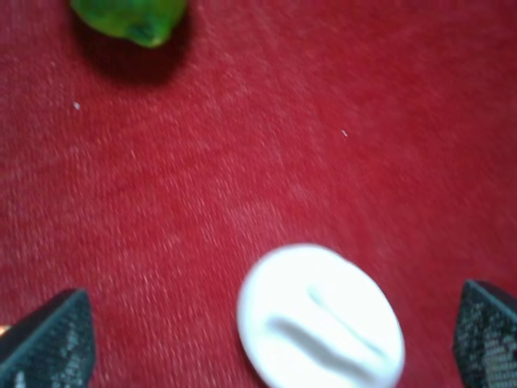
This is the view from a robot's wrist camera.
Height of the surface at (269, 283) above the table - 0.029 meters.
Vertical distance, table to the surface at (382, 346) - 0.037 meters.
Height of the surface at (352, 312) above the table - 0.034 meters.
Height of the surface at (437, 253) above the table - 0.000 meters.
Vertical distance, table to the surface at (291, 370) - 0.027 meters.
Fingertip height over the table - 0.105 meters.
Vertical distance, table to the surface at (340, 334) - 0.036 meters.
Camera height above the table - 0.227 meters.
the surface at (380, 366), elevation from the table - 0.036 meters.
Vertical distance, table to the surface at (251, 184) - 0.000 meters.
